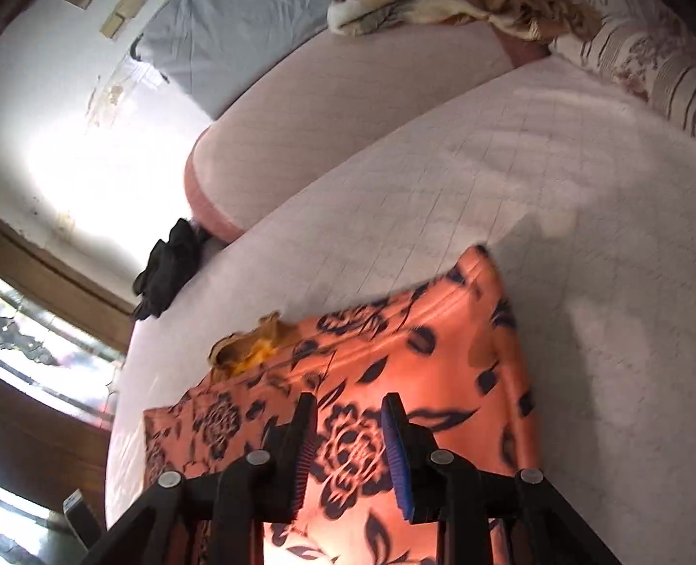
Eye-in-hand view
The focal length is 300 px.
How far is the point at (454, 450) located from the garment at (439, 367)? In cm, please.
About 5.0 centimeters.
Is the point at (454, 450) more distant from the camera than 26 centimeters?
No.
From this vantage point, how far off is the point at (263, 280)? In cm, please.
About 41.1 centimeters.
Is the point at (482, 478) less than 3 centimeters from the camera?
No.
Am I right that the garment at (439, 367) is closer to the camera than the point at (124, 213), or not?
Yes.
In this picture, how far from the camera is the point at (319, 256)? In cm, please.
About 35.1 centimeters.
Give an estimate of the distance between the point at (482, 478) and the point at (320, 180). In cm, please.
About 49.9 centimeters.
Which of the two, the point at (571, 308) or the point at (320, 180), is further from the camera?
The point at (320, 180).
